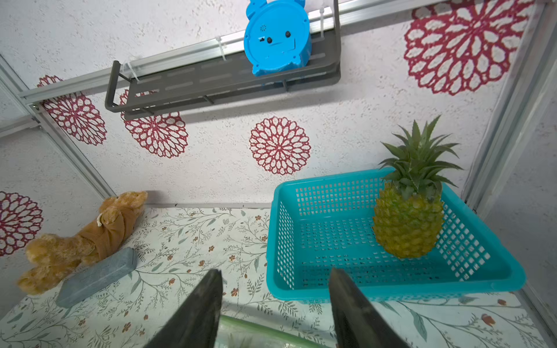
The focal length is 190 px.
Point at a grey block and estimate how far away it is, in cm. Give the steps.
Pixel: (103, 273)
Opposite edges: (90, 267), (102, 289)
Size in the image = sqrt((102 - 90)^2 + (289 - 267)^2) = 25 px
True size ≈ 6.8 cm
Distance from the camera = focal length * true size / size in the image = 190 * 6.8 / 25 = 51.7 cm
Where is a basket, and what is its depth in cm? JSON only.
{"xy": [322, 236], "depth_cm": 48.5}
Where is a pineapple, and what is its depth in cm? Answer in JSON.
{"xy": [409, 208], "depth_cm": 33.2}
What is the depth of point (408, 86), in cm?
39.2
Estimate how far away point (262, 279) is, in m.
0.43
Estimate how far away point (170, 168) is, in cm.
66.6
